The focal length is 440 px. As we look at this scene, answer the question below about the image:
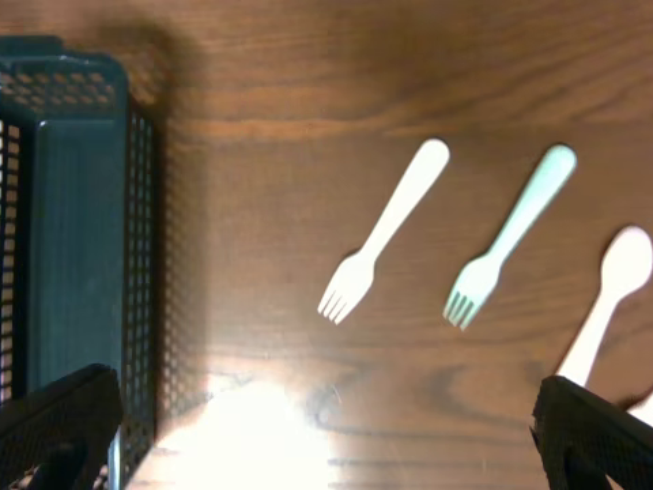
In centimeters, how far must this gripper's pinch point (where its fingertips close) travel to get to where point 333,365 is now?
25.4

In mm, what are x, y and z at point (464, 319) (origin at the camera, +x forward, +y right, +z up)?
(340, 106, -57)

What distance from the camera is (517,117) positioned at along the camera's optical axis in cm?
34.4

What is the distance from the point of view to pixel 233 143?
350 mm

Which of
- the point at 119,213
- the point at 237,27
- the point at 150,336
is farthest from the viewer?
the point at 237,27

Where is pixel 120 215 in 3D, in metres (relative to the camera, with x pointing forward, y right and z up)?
(0.274, -0.129, 0.018)

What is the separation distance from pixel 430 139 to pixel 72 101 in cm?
26.8

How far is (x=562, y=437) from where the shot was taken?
8.4cm

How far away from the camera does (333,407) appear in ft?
1.117

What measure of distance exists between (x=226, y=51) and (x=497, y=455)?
0.380 metres

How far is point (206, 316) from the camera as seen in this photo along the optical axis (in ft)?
1.135

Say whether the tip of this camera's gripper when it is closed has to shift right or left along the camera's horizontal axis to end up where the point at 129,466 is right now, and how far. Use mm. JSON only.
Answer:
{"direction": "left", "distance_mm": 133}

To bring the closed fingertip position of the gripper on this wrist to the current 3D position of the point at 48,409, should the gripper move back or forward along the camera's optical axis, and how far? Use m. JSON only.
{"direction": "back", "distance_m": 0.019}

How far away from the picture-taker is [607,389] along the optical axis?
0.335 m

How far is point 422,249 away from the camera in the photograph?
343 millimetres

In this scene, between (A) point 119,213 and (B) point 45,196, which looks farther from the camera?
(B) point 45,196

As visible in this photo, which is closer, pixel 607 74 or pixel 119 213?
pixel 119 213

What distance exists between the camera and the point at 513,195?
342 mm

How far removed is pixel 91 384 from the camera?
89 millimetres

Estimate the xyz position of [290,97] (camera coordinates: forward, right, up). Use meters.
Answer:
(0.350, -0.029, 0.117)

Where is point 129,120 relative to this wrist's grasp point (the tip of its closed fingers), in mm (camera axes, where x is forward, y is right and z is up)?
(177, -122, 112)

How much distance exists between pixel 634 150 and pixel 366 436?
30.3 cm

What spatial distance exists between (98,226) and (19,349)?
0.110 meters

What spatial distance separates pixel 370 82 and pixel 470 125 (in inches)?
3.35

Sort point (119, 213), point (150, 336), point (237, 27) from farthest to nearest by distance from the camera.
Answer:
point (237, 27), point (150, 336), point (119, 213)

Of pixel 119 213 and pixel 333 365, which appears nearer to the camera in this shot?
pixel 119 213

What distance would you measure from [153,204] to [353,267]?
0.161 meters
